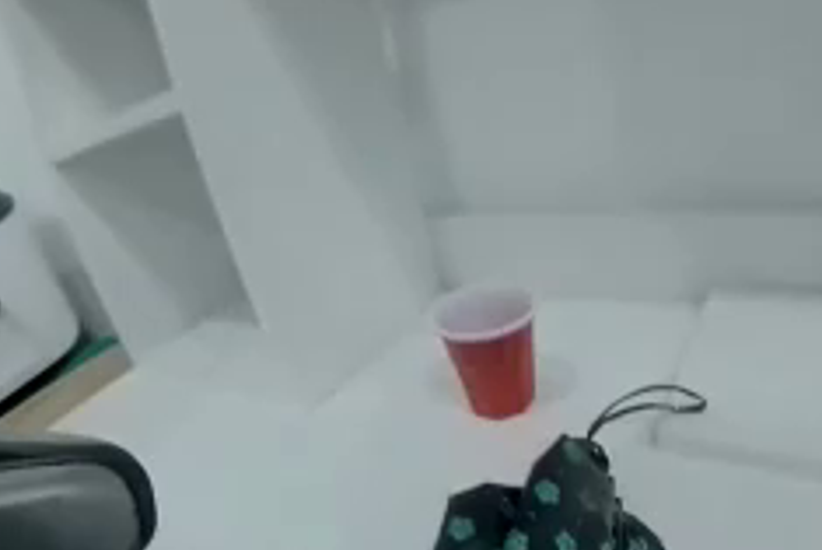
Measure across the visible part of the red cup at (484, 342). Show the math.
Physical size ~ 9.3 cm
Edge pixels: (484, 289), (484, 415)
Apparent size = 415 - 289 = 126 px
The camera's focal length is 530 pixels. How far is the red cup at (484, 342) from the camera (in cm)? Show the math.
Distance from the camera = focal length * physical size / apparent size = 530 * 9.3 / 126 = 39.1 cm
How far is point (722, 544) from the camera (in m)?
0.251
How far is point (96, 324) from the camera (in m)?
0.989
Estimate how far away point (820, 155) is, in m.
0.379
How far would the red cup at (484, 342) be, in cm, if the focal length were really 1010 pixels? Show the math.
Distance from the camera = focal length * physical size / apparent size = 1010 * 9.3 / 126 = 74.5 cm
